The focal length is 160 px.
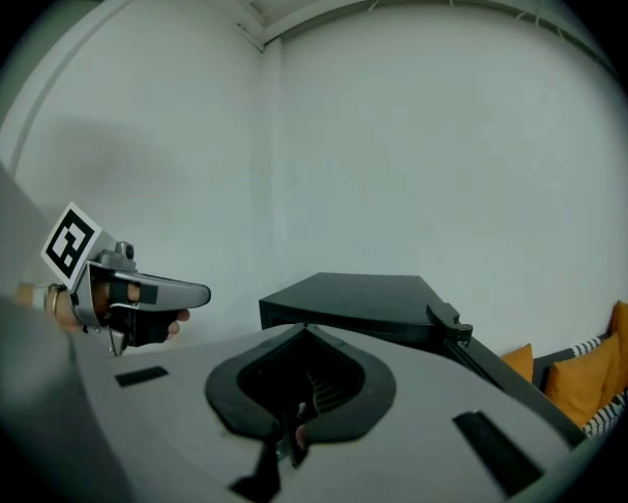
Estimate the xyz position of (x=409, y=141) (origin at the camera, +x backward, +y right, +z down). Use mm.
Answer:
(-442, 341, -391)

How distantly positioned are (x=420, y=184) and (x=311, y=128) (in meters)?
0.51

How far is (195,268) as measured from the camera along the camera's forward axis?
0.48 metres

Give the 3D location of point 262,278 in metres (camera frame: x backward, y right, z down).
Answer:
(-0.696, -0.240, 0.128)

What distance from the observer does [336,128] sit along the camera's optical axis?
1.800 ft

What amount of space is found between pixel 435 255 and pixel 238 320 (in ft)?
2.72

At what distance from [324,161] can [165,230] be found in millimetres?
636

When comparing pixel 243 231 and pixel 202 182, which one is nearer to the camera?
pixel 202 182

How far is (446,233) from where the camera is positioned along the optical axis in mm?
429

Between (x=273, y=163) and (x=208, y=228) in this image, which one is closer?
(x=208, y=228)

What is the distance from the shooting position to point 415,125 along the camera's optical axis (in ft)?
1.38

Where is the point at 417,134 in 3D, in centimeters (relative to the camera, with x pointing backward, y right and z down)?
(-42.4, 37.2, -41.8)

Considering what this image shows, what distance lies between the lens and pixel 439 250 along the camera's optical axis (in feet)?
1.46

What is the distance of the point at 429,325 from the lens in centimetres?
18.9

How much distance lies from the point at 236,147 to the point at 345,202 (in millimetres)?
575

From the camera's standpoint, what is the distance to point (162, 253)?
381 millimetres

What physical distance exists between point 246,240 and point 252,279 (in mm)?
194

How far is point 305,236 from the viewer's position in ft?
2.13

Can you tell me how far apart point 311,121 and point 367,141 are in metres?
0.28

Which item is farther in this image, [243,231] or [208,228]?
[243,231]

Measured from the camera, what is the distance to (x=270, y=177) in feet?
2.11
